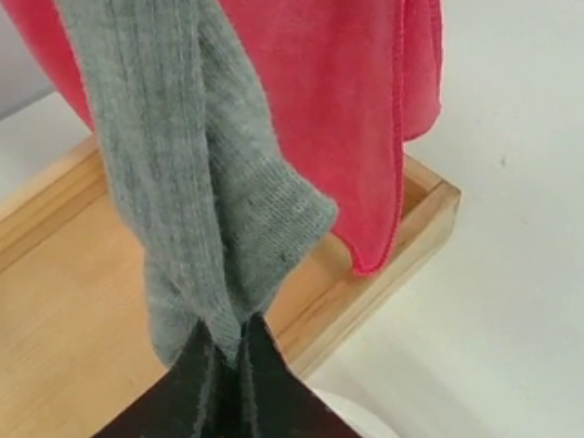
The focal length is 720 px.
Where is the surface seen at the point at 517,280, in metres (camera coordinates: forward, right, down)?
(0.504, 0.154, 0.042)

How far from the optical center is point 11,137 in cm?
61.2

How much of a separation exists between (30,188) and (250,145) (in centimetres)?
42.4

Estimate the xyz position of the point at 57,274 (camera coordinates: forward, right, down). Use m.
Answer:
(0.517, -0.174, 0.041)

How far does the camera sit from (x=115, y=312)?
49.6 centimetres

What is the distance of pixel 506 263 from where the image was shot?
0.512 metres

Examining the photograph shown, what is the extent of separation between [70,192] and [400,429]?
29.1cm

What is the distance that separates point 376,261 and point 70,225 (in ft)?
0.813

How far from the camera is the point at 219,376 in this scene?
109 mm

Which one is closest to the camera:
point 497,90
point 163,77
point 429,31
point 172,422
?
point 172,422

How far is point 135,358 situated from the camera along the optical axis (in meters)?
0.474

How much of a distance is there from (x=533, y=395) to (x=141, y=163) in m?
0.399

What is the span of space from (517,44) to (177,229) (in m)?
0.587

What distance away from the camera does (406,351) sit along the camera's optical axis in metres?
0.476

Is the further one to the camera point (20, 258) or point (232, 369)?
point (20, 258)

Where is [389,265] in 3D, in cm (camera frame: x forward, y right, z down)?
(46.1, 6.1, 3.0)

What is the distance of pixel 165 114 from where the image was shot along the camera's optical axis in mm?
112

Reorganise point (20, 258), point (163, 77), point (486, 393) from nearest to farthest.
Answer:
1. point (163, 77)
2. point (486, 393)
3. point (20, 258)

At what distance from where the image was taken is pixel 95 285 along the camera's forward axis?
0.509 m

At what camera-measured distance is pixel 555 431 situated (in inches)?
17.37

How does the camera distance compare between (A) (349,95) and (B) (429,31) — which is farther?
(A) (349,95)

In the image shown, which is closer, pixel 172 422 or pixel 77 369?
pixel 172 422

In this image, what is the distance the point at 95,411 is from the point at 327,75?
25.7cm
